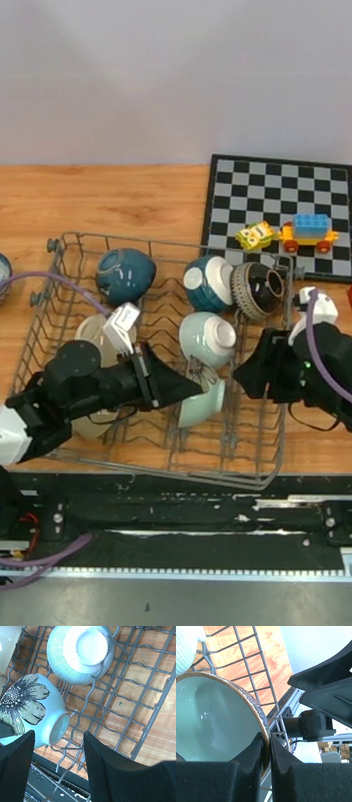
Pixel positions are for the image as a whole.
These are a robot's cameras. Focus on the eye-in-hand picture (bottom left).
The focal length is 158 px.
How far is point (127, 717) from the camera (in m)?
0.26
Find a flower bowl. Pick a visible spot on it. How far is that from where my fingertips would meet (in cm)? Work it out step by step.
Where the fingertips would meet: at (58, 733), depth ≈ 14.9 cm
Flower bowl: at (28, 712), depth ≈ 18.9 cm
Forward = object depth − fingertip depth = 18.9 − 14.9 = 4.0 cm
Right of the fingertips ≈ -3.8 cm
Down from the fingertips ≈ -2.0 cm
Total distance = √(forward² + right² + down²) = √(4.0² + (-3.8)² + (-2.0)²) = 5.9 cm
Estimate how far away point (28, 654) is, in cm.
37.4
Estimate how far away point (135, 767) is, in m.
0.07
